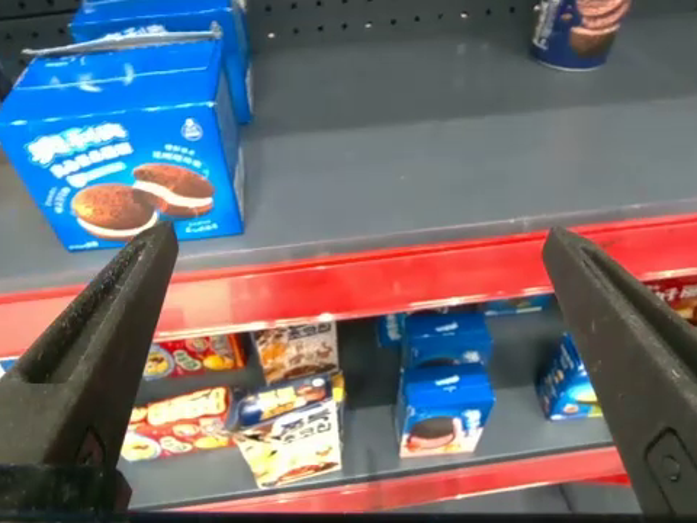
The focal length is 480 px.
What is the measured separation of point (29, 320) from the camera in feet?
0.883

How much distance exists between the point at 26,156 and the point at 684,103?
452 mm

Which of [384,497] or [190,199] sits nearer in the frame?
[190,199]

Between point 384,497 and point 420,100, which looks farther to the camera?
point 384,497

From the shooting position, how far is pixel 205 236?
0.931 feet

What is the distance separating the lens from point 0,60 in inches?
17.79

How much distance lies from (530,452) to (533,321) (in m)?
0.196

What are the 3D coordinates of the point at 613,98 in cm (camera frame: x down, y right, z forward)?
(-13.0, 21.0, 39.4)

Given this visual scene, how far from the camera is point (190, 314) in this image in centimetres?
27.9

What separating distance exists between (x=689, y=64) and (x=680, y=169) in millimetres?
170

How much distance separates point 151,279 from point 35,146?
7.04 inches

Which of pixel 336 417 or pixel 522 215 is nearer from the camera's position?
pixel 522 215

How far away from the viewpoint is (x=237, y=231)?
284mm

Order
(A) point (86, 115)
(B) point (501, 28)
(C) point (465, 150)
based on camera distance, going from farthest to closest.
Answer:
(B) point (501, 28)
(C) point (465, 150)
(A) point (86, 115)

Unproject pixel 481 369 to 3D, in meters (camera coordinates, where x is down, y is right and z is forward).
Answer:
(0.119, 0.146, 0.538)

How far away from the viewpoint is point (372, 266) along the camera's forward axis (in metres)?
0.284

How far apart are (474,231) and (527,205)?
41mm

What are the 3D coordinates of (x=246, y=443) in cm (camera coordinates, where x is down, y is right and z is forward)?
(18.6, -10.5, 48.5)

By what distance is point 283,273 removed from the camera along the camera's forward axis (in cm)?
27.8

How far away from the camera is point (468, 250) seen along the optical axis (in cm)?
28.8

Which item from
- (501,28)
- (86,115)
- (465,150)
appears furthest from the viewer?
(501,28)

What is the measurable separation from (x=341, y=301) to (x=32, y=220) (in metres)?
0.207

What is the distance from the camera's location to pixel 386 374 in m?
0.667
